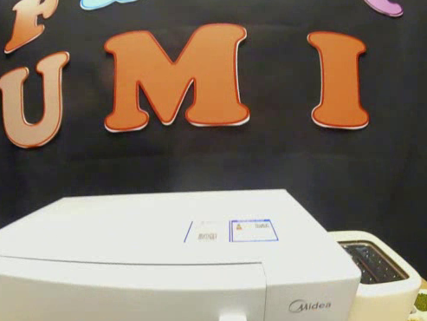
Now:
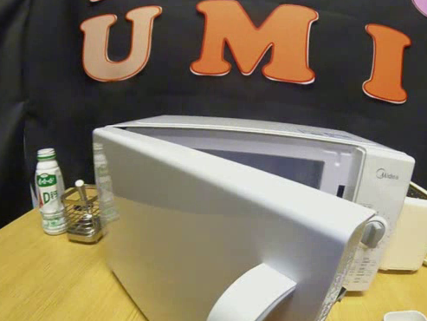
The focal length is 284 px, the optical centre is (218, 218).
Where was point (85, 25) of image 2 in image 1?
[1, 82]
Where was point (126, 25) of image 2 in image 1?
[37, 79]
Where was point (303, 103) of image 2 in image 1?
[241, 149]
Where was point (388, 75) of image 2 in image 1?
[342, 94]
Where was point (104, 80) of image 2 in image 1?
[25, 146]
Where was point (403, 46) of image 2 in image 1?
[356, 54]
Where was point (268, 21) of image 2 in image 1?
[186, 50]
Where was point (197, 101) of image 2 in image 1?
[118, 163]
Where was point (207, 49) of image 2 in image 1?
[120, 97]
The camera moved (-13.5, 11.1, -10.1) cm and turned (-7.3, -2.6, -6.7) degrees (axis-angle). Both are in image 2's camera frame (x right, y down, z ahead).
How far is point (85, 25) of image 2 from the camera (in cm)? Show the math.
Same point in image 1: (1, 82)
Lens distortion: too large to triangulate
Depth: about 65.0 cm
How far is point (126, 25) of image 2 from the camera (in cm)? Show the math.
Same point in image 1: (37, 79)
Lens distortion: too large to triangulate
Depth: about 64.9 cm
